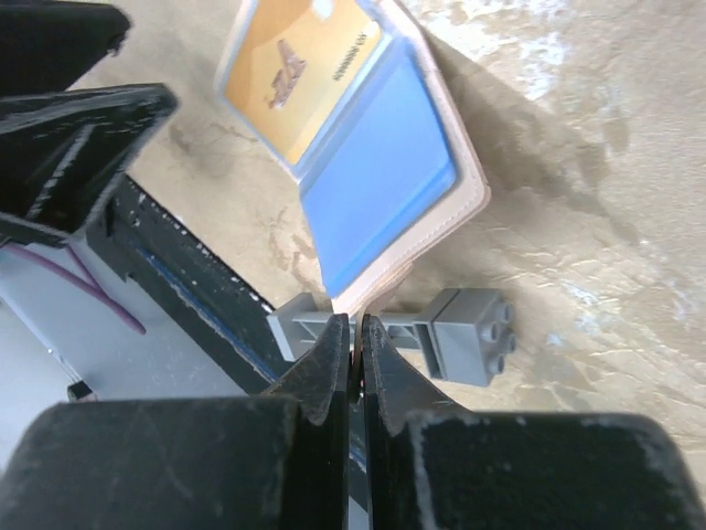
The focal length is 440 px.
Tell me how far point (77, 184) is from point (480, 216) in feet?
0.579

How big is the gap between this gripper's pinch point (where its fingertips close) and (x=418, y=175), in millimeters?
56

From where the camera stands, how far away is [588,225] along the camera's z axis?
16.3 centimetres

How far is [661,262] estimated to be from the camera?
6.05 inches

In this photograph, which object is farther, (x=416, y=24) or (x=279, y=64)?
(x=279, y=64)

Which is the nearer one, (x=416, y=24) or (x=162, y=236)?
(x=416, y=24)

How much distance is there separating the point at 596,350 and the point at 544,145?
0.089 m

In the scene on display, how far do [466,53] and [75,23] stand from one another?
17.8cm

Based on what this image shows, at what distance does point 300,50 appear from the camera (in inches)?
7.65

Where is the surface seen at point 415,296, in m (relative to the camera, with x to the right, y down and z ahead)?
(0.028, 0.013, 0.228)

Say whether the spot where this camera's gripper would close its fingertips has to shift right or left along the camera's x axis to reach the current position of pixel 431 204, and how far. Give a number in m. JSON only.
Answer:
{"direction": "right", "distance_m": 0.025}

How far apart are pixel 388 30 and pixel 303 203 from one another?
0.299ft

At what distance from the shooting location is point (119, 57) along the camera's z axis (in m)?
0.289

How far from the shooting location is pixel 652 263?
6.13 inches

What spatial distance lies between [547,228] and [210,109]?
0.663 feet

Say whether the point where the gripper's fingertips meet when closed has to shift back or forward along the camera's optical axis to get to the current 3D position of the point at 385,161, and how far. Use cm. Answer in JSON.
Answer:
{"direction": "forward", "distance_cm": 1.9}

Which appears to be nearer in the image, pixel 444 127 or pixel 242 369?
pixel 444 127

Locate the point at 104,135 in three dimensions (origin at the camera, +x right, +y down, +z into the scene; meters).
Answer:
(-0.108, -0.057, 0.181)

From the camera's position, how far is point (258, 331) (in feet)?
1.074

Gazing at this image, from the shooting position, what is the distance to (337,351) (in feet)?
0.346

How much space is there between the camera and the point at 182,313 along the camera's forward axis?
15.08 inches

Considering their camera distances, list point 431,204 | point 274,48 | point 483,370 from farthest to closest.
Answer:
1. point 274,48
2. point 483,370
3. point 431,204

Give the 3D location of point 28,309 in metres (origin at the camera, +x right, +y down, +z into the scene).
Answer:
(-0.565, 0.064, 0.726)

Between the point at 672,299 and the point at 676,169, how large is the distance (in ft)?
0.158

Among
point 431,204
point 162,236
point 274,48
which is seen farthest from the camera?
point 162,236

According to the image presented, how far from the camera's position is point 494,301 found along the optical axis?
0.624 ft

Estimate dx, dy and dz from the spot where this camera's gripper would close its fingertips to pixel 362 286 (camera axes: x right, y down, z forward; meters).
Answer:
(0.002, -0.012, 0.035)
